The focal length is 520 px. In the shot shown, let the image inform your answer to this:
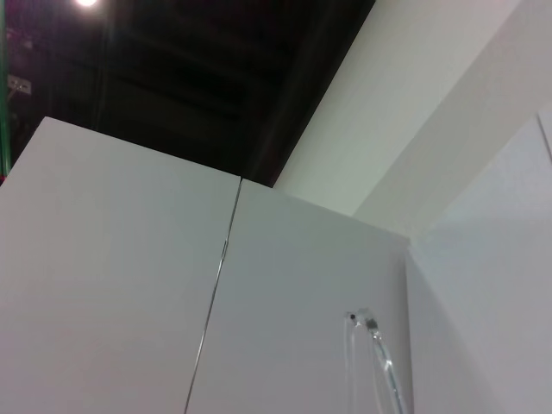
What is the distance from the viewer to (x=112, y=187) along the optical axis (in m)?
0.946

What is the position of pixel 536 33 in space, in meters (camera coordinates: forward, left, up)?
(1.178, -0.570, 0.392)

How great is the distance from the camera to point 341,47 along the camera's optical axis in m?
2.790

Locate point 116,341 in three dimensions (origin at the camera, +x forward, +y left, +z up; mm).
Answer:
(809, 254, -206)

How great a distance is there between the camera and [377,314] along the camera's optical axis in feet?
3.307

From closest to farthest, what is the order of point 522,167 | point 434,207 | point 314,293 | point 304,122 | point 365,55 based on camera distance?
1. point 522,167
2. point 314,293
3. point 434,207
4. point 365,55
5. point 304,122

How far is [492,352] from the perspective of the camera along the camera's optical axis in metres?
0.744

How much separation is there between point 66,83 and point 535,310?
12.029 feet

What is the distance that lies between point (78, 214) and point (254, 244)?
0.315m

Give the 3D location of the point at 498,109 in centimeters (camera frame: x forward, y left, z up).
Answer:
(123.0, -50.6, 23.0)

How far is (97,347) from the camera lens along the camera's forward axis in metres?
0.794

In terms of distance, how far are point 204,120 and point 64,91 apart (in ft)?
3.396

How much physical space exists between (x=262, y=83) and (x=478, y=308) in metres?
2.719

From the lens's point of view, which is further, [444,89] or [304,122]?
[304,122]

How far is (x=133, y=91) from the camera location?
360.7 centimetres

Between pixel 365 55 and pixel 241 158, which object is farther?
pixel 241 158

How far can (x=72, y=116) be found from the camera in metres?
3.916

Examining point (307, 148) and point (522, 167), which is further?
point (307, 148)

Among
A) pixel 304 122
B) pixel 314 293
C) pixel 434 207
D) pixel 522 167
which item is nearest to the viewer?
pixel 522 167

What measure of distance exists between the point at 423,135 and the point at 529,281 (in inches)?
37.20

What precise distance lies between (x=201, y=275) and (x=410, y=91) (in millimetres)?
1175

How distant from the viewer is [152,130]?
385.2cm

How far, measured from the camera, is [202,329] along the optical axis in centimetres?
86.8
